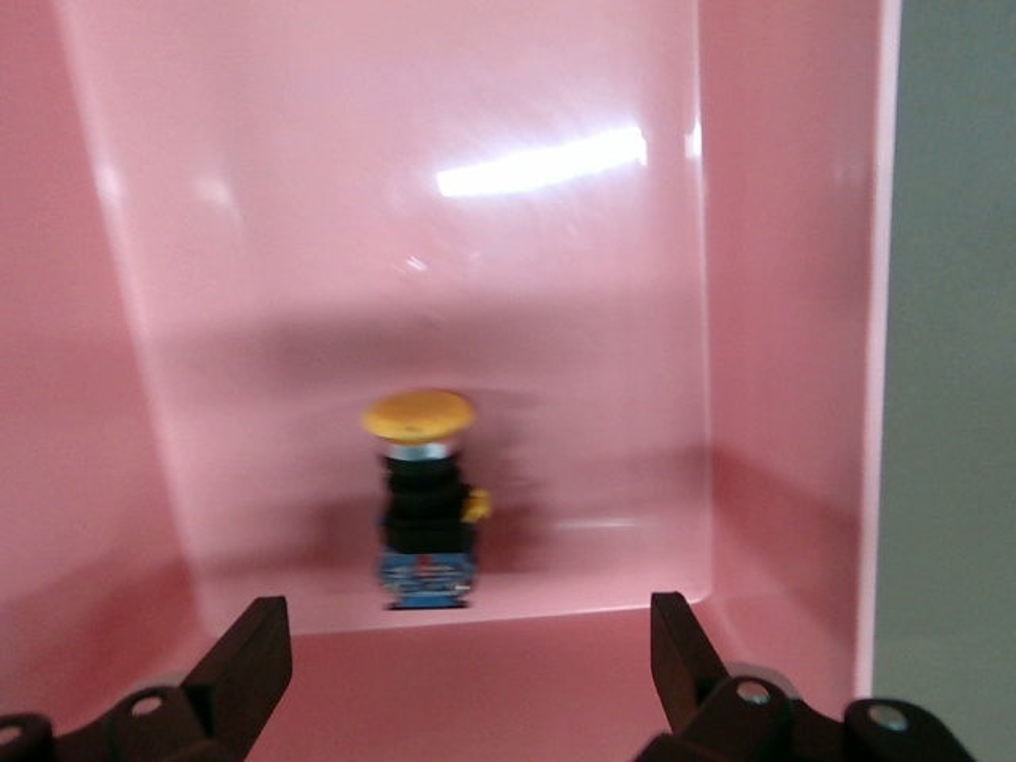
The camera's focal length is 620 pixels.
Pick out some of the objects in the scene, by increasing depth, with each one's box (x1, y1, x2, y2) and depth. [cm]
1. yellow black toy figure: [364, 391, 491, 610]; 22.4 cm
2. pink plastic bin: [0, 0, 899, 762]; 23.2 cm

